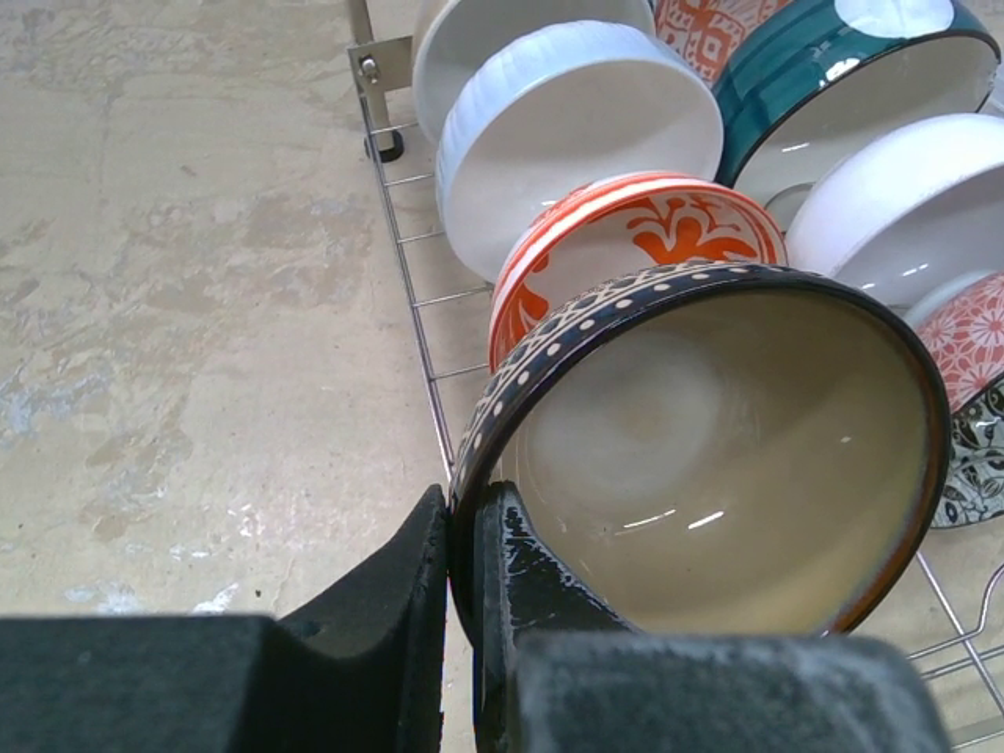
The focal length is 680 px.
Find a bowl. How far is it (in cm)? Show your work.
Location: (582, 109)
Edge pixels: (438, 193), (691, 70)
Size in the image = √((691 - 438)² + (193 - 70)²) = 281 px
Real size ≈ 10.2 cm
Distance from the camera = focal length · real size / size in the image = 680 · 10.2 / 281 = 24.7 cm
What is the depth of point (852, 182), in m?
0.238
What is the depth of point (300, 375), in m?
0.337
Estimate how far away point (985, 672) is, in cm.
26.8
